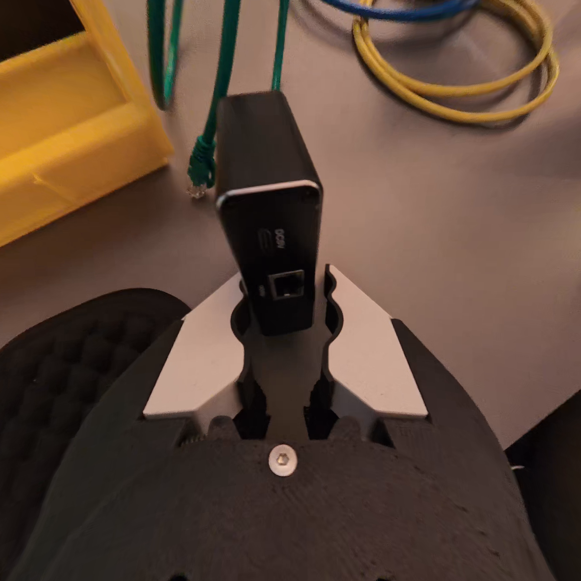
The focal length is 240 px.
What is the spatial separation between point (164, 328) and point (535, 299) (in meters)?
0.230

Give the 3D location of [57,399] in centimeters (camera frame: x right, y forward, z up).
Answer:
(-11.9, 12.5, -5.6)

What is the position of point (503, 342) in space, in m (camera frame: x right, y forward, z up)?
(0.134, 0.153, -0.033)

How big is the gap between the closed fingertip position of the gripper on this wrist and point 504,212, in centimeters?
15.7

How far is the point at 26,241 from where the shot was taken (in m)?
0.160

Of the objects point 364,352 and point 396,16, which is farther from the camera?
point 396,16

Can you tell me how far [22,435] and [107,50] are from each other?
0.621 ft

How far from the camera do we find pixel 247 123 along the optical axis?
0.079m

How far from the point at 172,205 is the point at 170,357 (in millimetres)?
127

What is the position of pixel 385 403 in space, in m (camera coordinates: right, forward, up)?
(0.025, 0.064, -0.030)

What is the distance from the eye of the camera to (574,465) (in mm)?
214

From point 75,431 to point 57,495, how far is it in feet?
0.327

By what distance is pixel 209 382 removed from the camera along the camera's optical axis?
7.0cm

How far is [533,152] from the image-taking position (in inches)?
7.09

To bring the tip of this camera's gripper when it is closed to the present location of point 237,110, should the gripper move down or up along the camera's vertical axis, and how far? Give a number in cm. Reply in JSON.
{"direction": "up", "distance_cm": 4.7}

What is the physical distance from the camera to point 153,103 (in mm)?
183

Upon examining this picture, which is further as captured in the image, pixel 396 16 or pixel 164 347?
pixel 396 16

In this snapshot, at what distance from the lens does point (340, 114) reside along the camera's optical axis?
0.604 ft

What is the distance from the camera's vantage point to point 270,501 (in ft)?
0.146

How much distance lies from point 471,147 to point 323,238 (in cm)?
13.3

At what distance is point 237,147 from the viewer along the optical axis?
7.2 cm

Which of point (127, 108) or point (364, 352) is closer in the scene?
point (364, 352)

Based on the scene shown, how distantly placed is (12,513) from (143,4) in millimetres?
351

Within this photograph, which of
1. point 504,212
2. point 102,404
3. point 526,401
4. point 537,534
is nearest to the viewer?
point 102,404

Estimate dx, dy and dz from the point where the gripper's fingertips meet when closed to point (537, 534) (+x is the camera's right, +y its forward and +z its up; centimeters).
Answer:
(22.3, 6.7, -23.5)

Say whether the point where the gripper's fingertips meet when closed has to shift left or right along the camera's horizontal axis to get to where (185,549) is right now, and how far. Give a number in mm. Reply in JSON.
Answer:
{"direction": "left", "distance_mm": 17}

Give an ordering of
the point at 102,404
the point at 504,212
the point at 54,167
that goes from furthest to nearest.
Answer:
the point at 504,212
the point at 54,167
the point at 102,404
